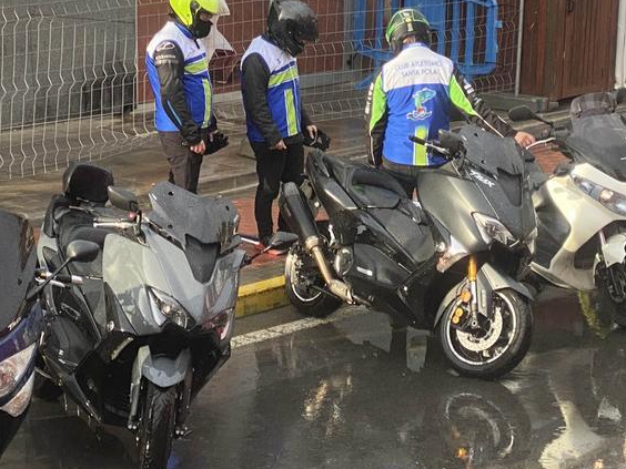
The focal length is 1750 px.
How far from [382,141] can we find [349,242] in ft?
3.55

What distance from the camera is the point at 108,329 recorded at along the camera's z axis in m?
6.95

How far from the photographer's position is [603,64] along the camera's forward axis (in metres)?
16.0

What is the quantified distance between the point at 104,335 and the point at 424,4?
884cm

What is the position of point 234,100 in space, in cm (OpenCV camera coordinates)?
(-68, -118, 1536)

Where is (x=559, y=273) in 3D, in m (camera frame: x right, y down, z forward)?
(1.28, 0.20, 9.04)

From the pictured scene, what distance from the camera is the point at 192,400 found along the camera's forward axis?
310 inches

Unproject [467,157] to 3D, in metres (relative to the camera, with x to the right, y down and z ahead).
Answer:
(0.75, -0.37, 8.40)

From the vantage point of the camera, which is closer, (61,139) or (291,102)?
(291,102)

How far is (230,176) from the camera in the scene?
12.8 meters

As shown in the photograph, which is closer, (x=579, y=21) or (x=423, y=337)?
(x=423, y=337)

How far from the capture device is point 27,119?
13.8 m

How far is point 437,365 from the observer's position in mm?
8787

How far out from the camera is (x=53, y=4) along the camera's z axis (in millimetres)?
14005

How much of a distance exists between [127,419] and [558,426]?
1.98m

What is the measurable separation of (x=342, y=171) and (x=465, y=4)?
6590mm

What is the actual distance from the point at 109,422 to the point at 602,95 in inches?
142

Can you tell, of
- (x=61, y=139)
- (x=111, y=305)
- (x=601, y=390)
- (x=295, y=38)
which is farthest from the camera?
(x=61, y=139)

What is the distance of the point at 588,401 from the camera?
8211 mm

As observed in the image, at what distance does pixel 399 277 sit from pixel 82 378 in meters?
1.93

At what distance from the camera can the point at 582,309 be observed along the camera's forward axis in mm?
9788

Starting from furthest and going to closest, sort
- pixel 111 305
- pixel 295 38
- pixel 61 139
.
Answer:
pixel 61 139
pixel 295 38
pixel 111 305

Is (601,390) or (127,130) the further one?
(127,130)
